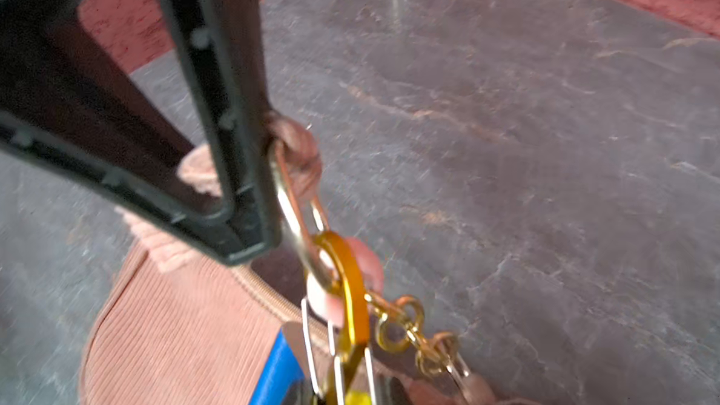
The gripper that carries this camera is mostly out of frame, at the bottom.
Input: From the fingertips, how far forward (along the gripper axis) is the orange clip at column 350, row 292 in centimetres? Tell me briefly.
Output: 0.6 cm along the approach axis.
Input: Calculate the tool-frame translation, excluding approach, that aligns the gripper with the orange clip at column 350, row 292. Report lengths in centimetres. Reply in plain English.
Output: 0.2 cm right and 2.6 cm up to line up with the orange clip at column 350, row 292.
